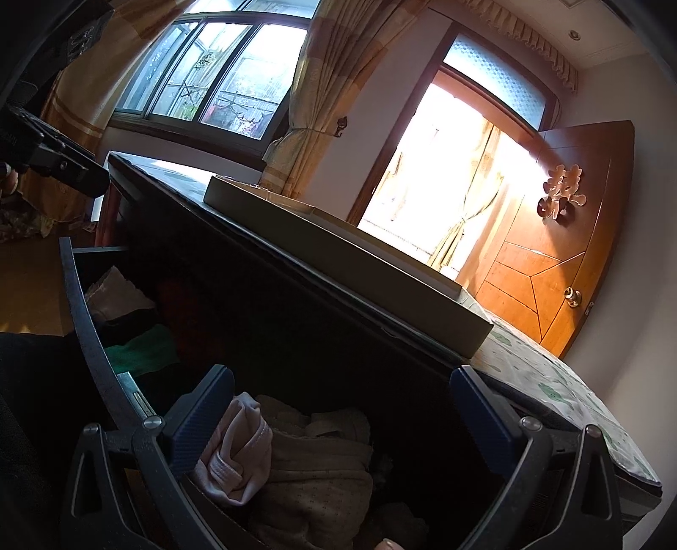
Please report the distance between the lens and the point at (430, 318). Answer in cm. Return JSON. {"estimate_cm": 15.5}
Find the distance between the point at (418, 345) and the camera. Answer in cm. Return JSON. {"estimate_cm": 14.0}
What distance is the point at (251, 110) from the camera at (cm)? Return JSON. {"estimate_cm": 117.3}
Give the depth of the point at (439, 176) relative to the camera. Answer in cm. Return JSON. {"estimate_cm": 268.4}
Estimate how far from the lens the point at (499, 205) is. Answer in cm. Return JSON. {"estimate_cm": 135.9}
